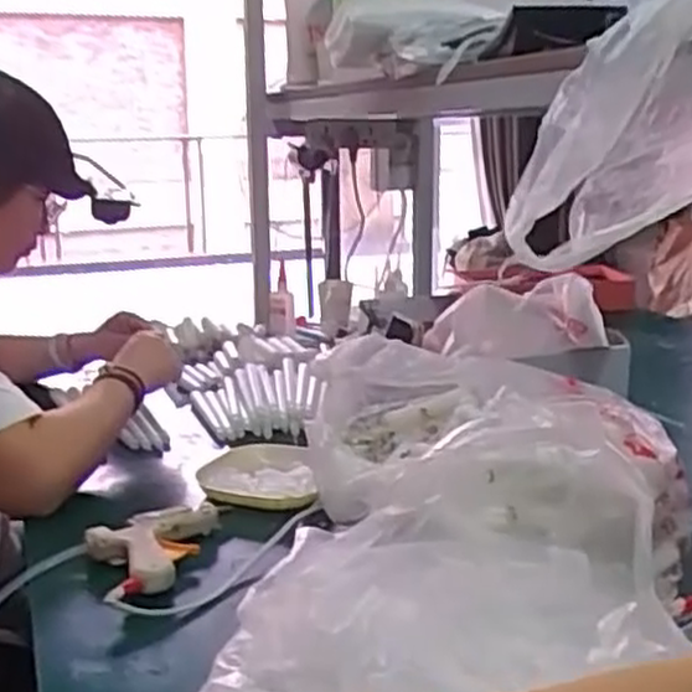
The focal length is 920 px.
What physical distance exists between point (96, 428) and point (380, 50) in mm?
552

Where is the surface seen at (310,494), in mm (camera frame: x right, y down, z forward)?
(-36, 150, 937)

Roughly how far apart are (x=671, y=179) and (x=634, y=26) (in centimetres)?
10.2

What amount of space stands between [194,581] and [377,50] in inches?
25.91

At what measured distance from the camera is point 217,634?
0.69 meters

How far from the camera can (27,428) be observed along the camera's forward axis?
0.93 metres

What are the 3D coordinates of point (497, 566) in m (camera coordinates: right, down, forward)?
(0.095, 0.138, 0.577)

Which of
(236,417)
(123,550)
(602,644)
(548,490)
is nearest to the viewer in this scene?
(602,644)

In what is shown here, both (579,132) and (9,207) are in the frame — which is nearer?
(579,132)

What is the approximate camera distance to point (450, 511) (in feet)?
2.28

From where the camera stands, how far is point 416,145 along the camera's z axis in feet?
5.73

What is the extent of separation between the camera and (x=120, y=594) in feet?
2.41

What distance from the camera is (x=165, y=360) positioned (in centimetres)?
114.2

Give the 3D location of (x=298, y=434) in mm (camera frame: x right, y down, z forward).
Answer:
(-62, 114, 1187)

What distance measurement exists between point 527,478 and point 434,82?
49.3 cm

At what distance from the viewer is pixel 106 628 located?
0.71 metres

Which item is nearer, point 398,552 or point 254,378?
point 398,552

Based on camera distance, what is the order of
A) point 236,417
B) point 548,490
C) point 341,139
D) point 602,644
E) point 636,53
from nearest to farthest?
point 602,644
point 636,53
point 548,490
point 236,417
point 341,139

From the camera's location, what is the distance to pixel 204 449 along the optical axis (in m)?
1.18

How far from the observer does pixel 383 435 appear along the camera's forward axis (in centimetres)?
90.6

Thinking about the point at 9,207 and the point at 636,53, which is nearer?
the point at 636,53

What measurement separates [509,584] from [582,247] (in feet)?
0.71

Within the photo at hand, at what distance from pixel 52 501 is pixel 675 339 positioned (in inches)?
42.78
